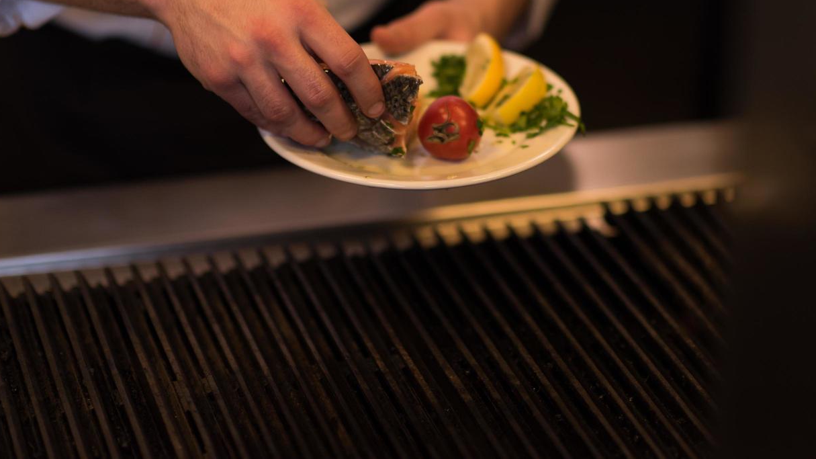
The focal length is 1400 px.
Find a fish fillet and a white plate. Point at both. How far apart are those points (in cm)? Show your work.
Fish fillet: at (394, 113), depth ≈ 103.1 cm
White plate: at (420, 159), depth ≈ 108.2 cm
Offset in the image plane ≈ 3.9 cm
Depth offset = 108.2 − 103.1 = 5.1 cm
Distance = √(offset in the image plane² + depth offset²) = √(3.9² + 5.1²) = 6.4 cm
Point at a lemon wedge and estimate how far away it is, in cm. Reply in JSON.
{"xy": [482, 70], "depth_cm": 114.9}
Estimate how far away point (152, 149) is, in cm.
141.3
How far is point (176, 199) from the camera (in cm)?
113.5
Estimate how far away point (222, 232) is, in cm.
109.7
